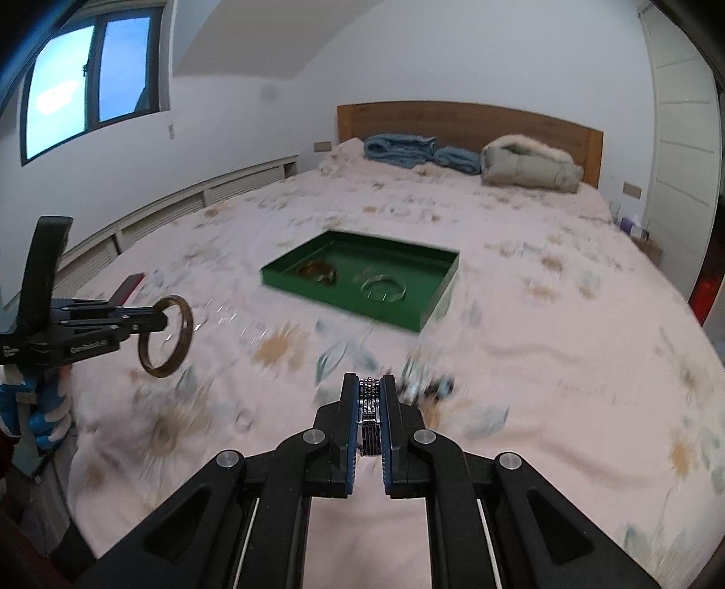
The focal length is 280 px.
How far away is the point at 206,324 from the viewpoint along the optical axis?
401mm

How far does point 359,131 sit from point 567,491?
2.147 m

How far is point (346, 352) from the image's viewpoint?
34.2 centimetres

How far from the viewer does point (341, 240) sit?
2.029ft

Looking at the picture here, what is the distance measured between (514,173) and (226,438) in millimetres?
1438

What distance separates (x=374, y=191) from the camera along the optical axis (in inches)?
42.09

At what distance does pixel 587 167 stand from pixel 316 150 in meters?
2.038

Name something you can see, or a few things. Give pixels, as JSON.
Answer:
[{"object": "silver metal link bracelet", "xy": [369, 424]}, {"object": "bangle", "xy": [183, 339]}]

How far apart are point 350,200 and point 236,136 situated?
4.109 feet

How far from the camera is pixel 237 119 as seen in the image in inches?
56.01

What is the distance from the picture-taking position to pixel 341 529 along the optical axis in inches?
6.93

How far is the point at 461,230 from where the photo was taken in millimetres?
681

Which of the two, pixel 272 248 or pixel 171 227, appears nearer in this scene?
pixel 272 248

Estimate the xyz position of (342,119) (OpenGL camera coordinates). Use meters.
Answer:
(-0.195, 1.401, -1.723)

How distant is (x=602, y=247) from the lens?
63.5 centimetres

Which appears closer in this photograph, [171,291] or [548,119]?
[171,291]

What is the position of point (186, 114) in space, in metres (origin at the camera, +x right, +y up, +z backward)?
(-1.062, 1.132, -1.063)
